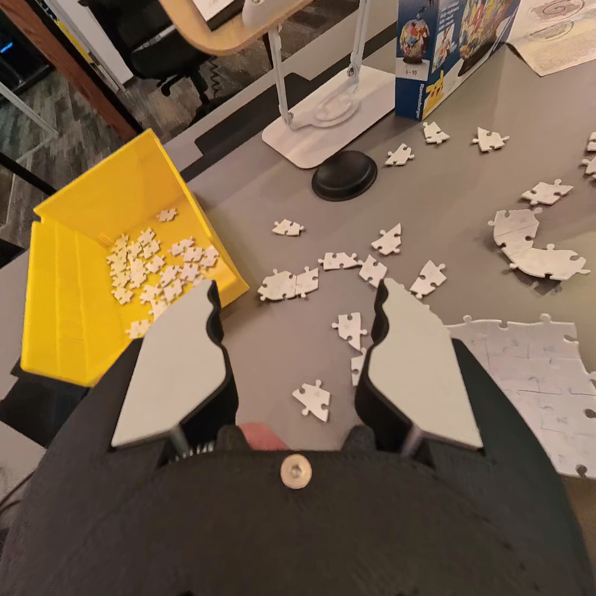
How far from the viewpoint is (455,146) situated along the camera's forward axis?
1.047 ft

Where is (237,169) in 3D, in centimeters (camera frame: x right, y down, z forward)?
(-10.7, -22.5, 43.9)

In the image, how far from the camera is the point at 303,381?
0.25m

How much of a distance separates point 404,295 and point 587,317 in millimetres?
216

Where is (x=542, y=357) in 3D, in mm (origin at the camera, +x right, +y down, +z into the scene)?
(178, 44, 182)

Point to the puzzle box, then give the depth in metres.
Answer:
[451,55], 0.312 metres

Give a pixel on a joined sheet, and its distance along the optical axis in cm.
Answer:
[529, 380], 18.8 cm

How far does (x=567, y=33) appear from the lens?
1.103 feet

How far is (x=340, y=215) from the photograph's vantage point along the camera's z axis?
0.33m

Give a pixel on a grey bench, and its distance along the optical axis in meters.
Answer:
(451, 106), 0.350 meters

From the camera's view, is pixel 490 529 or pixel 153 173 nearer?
pixel 490 529

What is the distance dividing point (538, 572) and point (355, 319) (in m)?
0.22

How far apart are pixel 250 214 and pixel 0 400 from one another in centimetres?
47.6

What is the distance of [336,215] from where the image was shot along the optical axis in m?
0.33

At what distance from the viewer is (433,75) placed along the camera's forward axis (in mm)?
313

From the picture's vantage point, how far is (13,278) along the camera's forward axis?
52.3 cm

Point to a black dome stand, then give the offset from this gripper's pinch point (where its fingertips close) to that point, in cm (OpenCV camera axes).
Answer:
[344,175], offset (6.3, -15.5, 19.5)

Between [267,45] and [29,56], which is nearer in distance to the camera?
[267,45]

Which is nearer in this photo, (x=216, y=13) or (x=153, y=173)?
(x=216, y=13)

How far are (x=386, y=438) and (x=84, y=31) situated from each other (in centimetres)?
416.3

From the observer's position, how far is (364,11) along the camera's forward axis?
0.34 metres
